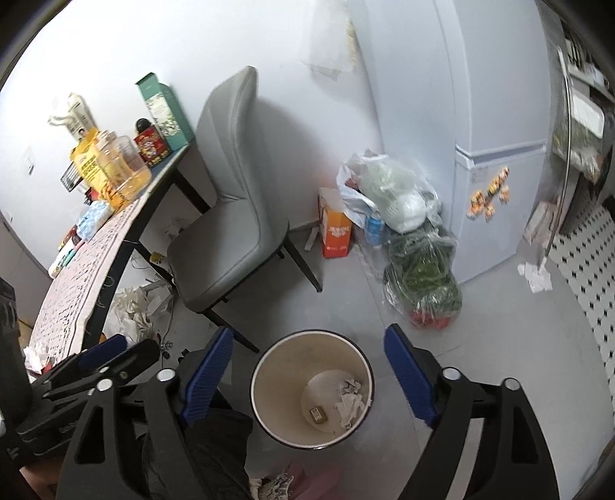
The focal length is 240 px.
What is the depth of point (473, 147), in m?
0.398
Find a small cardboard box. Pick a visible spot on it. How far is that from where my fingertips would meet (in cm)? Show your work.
Where the fingertips would meet: at (309, 329), depth ≈ 12.9 cm
Small cardboard box: at (336, 226), depth ≈ 97.4 cm
Forward = object depth - fingertip depth = 97.4 - 12.9 = 84.5 cm
Right of the fingertips ≈ 11.9 cm
Down from the fingertips ≈ -19.1 cm
Straight-line distance = √(forward² + right² + down²) = √(84.5² + 11.9² + (-19.1)²) = 87.4 cm
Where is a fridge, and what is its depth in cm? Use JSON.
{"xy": [468, 106], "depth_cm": 32.8}
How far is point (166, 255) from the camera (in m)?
1.180
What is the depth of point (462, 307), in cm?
77.9
